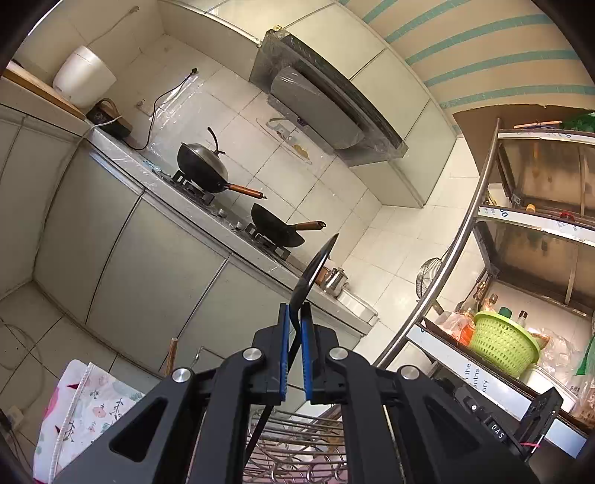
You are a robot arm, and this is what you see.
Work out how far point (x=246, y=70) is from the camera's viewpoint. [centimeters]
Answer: Around 101.4 centimeters.
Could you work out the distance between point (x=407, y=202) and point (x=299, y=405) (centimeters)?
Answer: Around 139.2 centimeters, point to point.
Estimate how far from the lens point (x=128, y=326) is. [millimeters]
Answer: I'd estimate 708 millimeters.
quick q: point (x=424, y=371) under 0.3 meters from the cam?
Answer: no
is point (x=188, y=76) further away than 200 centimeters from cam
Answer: no
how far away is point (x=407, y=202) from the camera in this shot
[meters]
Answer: Depth: 1.336 meters.
